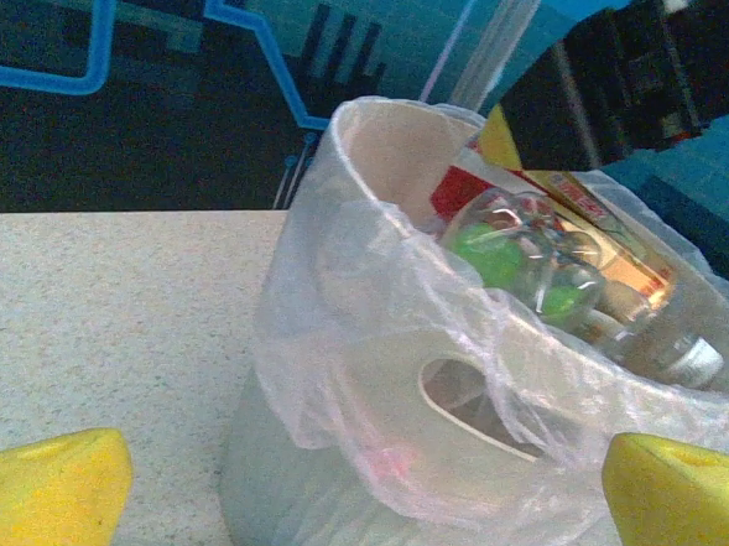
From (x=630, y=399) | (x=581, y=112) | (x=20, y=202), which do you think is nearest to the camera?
(x=630, y=399)

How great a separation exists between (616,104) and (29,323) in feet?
1.55

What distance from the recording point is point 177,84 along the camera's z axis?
531 mm

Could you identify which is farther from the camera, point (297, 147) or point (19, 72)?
point (297, 147)

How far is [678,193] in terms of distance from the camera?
0.61 metres

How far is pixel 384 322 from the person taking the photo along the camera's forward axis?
174 millimetres

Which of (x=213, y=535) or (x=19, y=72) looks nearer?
(x=213, y=535)

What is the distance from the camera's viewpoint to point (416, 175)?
377 mm

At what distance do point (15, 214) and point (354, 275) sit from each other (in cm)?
50.3

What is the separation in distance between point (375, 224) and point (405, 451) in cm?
9.4

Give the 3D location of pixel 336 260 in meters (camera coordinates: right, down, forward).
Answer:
(-0.011, -0.005, 0.190)

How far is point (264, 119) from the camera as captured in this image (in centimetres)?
62.7

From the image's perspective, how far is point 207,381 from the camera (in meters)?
0.45

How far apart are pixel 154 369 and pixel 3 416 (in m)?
0.12

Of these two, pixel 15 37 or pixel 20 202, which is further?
pixel 20 202

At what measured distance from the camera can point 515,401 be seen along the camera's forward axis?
16.3 centimetres

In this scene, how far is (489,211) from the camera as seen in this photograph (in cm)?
25.7

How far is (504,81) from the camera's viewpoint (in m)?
0.76

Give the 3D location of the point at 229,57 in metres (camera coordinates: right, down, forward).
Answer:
(-0.153, -0.245, 0.545)

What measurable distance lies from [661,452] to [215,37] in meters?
0.57

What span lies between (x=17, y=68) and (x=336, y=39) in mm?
349

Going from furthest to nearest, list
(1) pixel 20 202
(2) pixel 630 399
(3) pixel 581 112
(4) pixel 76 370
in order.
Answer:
(1) pixel 20 202 > (4) pixel 76 370 > (3) pixel 581 112 > (2) pixel 630 399

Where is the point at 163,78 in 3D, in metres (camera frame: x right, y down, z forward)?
(-0.217, -0.210, 0.517)
